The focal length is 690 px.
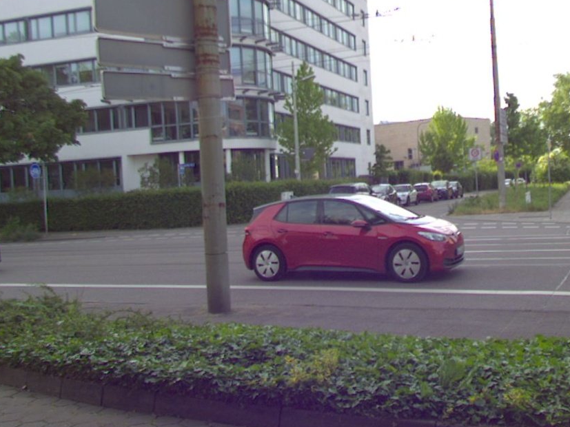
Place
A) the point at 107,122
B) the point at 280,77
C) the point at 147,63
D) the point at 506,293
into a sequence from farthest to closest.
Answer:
the point at 280,77, the point at 107,122, the point at 506,293, the point at 147,63

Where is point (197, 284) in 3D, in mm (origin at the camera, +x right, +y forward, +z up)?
(-1661, 13634, -1343)

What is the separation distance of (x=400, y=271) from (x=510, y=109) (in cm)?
2913

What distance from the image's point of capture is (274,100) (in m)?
44.6

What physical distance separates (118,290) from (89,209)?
22.1 m

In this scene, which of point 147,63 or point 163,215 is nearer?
point 147,63

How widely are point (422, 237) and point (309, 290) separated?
2.27 m

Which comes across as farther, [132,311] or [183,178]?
[183,178]

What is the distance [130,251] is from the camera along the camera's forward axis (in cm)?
2341

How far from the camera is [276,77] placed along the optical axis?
5230cm

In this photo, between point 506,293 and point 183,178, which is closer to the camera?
point 506,293

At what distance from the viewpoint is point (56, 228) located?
36028 millimetres

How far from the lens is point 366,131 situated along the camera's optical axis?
236 feet

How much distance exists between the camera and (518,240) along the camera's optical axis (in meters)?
17.8

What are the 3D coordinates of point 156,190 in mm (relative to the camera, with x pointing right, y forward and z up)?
(-7247, 40198, 1322)

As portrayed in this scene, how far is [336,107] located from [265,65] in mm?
21409

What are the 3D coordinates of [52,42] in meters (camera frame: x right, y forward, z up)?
(-14.76, 45.59, 10.70)

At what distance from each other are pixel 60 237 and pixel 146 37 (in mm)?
26420

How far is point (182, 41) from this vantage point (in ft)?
31.2

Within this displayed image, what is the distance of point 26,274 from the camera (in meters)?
17.7

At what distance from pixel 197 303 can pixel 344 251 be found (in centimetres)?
267

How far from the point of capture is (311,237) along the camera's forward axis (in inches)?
492

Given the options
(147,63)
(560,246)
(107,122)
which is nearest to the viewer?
(147,63)
